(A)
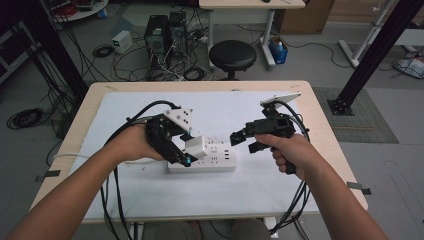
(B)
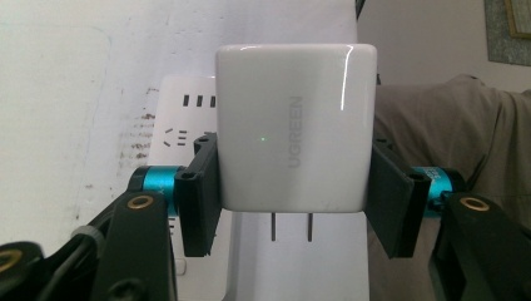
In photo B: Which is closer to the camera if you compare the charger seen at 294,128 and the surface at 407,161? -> charger seen at 294,128
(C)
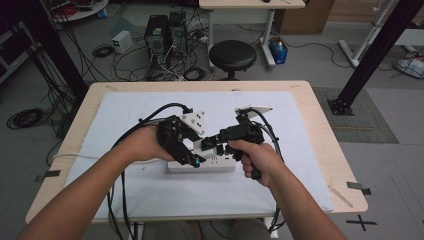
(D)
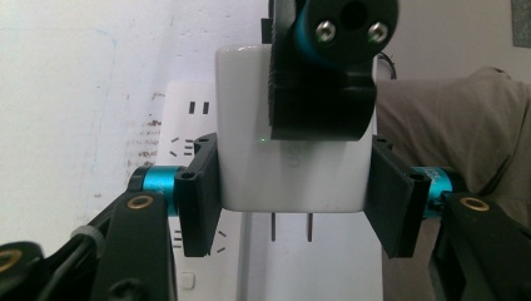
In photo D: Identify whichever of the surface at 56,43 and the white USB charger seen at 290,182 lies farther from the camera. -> surface at 56,43
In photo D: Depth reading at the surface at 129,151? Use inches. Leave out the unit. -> 11.5
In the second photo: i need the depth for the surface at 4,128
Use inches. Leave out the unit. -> 11.8
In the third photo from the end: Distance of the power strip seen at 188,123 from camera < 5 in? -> No.
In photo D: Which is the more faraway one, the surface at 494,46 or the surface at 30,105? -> surface at 494,46
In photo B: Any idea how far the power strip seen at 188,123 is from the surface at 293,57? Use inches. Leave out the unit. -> 8.1
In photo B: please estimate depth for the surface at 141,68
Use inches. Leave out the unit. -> 12.6
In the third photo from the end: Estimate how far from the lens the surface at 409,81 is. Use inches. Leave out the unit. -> 41.7
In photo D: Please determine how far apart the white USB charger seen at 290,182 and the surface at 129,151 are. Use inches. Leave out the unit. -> 10.0
